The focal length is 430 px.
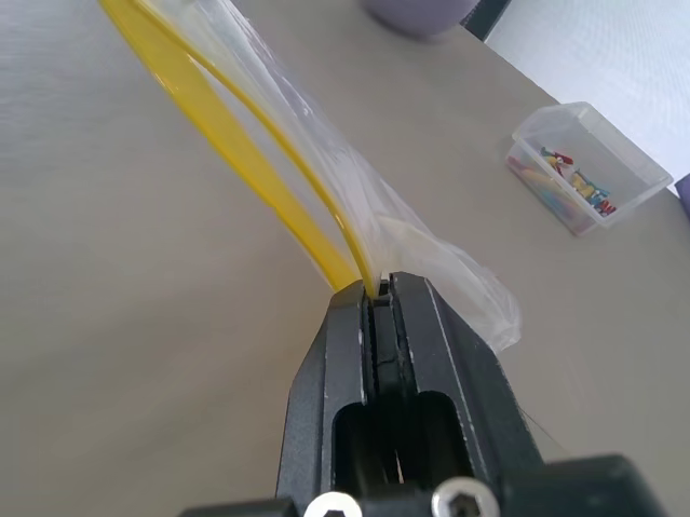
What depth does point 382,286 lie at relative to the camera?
8.9 cm

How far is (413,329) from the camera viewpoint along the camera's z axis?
7.1 cm

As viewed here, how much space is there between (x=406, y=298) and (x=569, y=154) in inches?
16.21

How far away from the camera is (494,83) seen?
467mm

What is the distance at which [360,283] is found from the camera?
90 mm

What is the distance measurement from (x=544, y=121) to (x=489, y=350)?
1.228 feet

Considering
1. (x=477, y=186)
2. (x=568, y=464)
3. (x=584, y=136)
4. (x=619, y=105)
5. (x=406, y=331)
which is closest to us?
(x=568, y=464)

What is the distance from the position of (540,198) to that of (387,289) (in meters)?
0.318

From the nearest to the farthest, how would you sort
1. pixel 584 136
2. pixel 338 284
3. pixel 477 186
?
1. pixel 338 284
2. pixel 477 186
3. pixel 584 136

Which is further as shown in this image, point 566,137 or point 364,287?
point 566,137

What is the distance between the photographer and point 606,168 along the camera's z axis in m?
0.406

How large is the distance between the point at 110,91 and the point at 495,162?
0.282 m

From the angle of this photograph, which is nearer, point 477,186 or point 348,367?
point 348,367

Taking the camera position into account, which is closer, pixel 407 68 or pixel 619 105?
pixel 407 68

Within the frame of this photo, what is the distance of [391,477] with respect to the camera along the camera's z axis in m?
0.064

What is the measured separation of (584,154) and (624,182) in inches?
1.75

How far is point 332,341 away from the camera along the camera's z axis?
0.236 feet

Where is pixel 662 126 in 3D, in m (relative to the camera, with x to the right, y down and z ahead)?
(0.492, -0.204, 0.661)

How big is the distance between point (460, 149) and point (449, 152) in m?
0.016

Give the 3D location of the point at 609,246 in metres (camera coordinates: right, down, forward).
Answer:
(0.226, -0.010, 0.365)

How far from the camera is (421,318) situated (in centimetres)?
7.3

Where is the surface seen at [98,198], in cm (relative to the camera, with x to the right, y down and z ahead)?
(-10.6, -2.6, 18.1)

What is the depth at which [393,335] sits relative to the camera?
0.245ft
